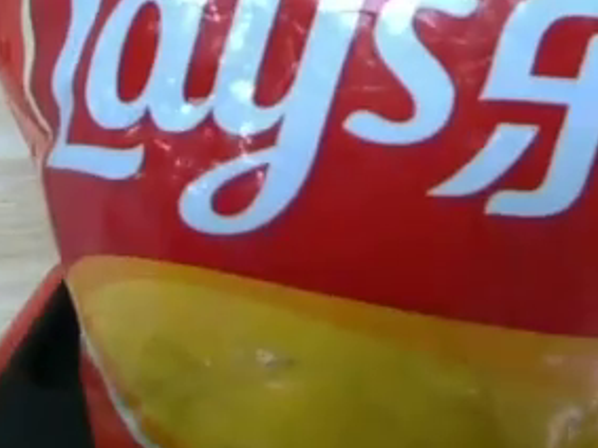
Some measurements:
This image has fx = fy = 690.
> What is the distance between the camera and point (x=430, y=286)? Tell me briefly.
2.2 inches from the camera.
> In this photo, does point (x=159, y=398) lie less than 1 inch from the point the shot was taken from? Return a boolean.
false
> distance camera point (x=144, y=372)
Answer in a sentence.
The depth is 2.5 inches.
> the depth at point (x=417, y=165)? Tell me briefly.
Around 2.1 inches.
